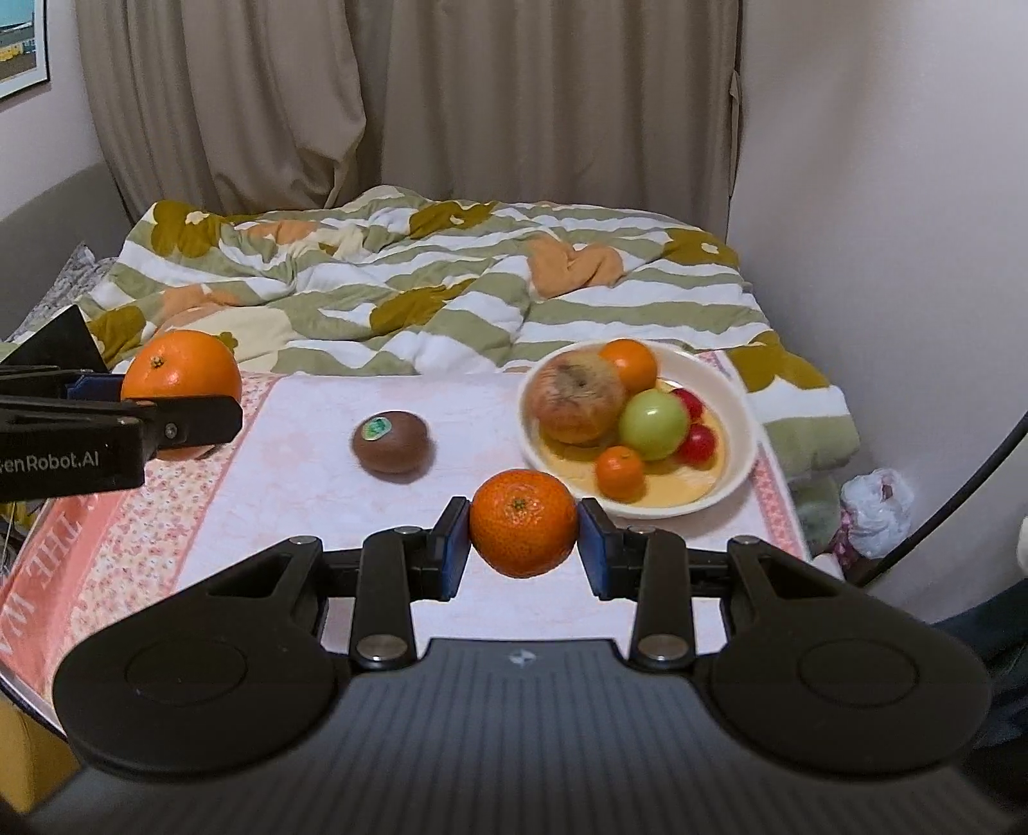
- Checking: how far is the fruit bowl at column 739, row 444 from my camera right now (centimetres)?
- 36.2 centimetres.
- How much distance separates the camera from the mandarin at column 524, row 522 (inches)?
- 4.8 inches.
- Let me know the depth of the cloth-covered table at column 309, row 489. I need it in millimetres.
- 353 millimetres.
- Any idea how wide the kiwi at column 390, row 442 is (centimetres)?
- 6.5 centimetres.
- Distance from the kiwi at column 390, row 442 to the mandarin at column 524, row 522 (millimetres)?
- 244 millimetres.
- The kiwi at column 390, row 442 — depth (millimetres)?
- 347 millimetres.
